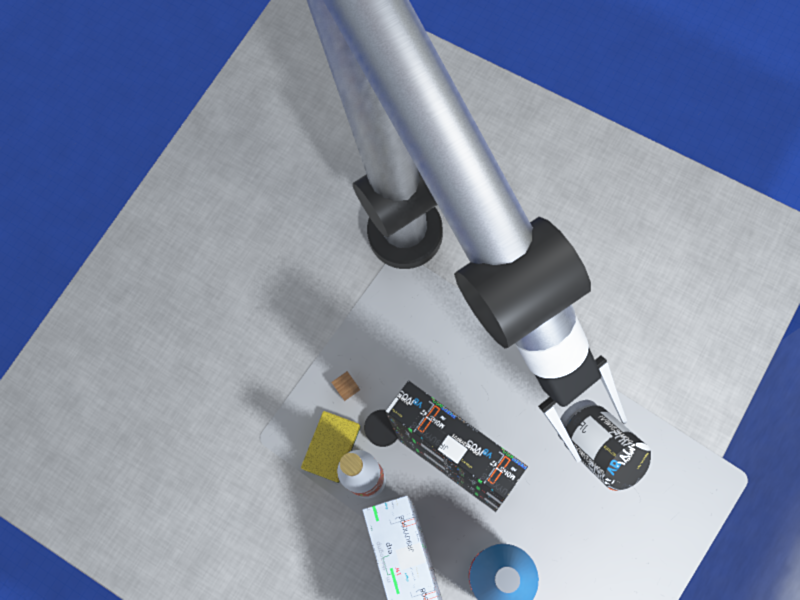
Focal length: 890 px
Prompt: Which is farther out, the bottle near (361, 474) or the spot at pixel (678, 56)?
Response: The spot at pixel (678, 56).

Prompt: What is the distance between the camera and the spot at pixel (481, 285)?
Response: 0.90 meters.

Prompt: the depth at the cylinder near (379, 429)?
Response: 1.43 meters.

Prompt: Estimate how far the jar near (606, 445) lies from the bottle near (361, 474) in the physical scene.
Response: 0.34 meters.

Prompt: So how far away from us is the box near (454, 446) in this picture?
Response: 1.14 meters.

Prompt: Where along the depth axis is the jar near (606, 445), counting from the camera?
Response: 1.10 meters.

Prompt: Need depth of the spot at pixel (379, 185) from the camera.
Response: 1.28 meters.

